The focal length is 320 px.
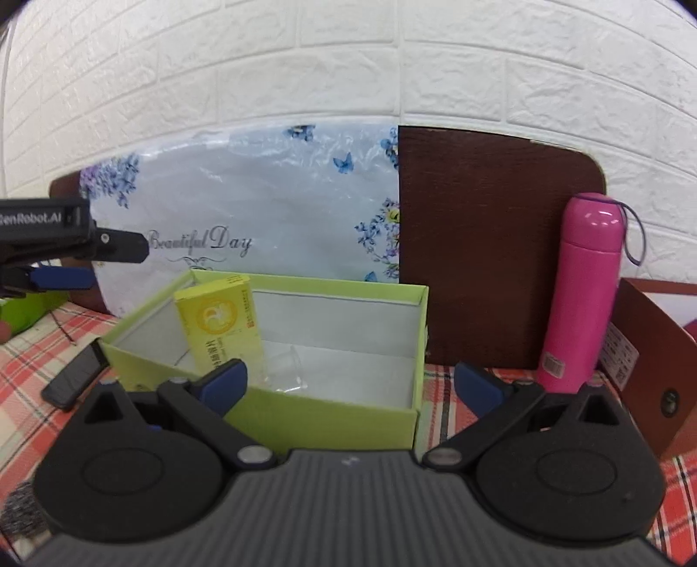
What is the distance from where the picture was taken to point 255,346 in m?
0.284

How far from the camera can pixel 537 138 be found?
256 millimetres

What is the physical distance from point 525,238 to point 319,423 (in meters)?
0.244

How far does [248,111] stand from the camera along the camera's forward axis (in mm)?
305

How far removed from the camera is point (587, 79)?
0.213m

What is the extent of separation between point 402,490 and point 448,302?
0.940 feet

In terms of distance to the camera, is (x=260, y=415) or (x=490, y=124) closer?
(x=260, y=415)

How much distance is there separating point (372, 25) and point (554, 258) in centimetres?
29.4

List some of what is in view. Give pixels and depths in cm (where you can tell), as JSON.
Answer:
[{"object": "pink flask", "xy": [583, 292], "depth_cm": 23.0}, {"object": "light green open box", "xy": [335, 418], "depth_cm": 18.5}, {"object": "yellow medicine carton", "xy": [220, 327], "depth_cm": 25.8}, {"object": "black phone", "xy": [76, 377]}, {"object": "clear plastic cup", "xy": [283, 368]}, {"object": "brown headboard", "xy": [492, 244], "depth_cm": 28.7}]

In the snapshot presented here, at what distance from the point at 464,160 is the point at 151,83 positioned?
0.396m

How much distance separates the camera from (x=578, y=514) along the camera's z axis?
1.27 inches

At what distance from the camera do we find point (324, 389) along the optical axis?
307 millimetres

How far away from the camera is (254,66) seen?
0.930ft

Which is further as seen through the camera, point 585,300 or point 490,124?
point 490,124

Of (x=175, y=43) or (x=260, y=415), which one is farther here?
(x=175, y=43)

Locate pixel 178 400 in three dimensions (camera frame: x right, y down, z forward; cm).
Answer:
(-4.5, 3.1, 7.3)

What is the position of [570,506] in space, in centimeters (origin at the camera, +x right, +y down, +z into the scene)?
(3.7, 3.7, 3.5)

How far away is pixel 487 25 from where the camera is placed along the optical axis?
0.220 metres
